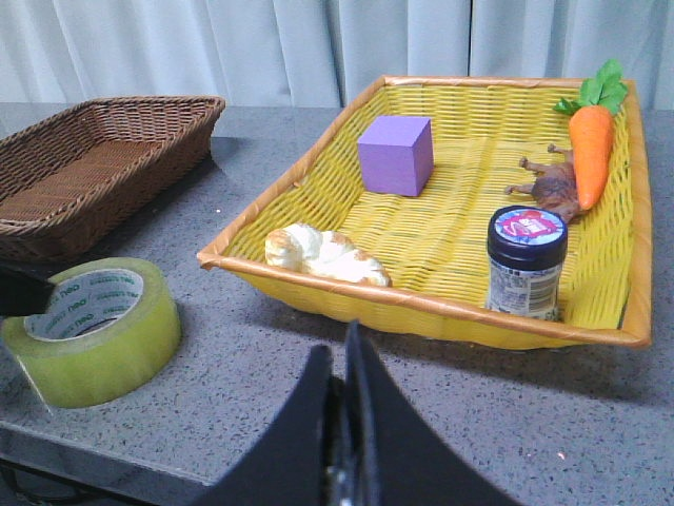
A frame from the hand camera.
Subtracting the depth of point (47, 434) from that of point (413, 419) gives -26.1 centimeters.
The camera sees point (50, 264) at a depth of 51.1 centimeters.
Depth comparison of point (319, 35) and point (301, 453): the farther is point (319, 35).
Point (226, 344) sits 39.5 centimeters from the camera.
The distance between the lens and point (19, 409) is 36.3 centimeters.
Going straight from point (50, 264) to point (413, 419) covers 51.8 centimeters.
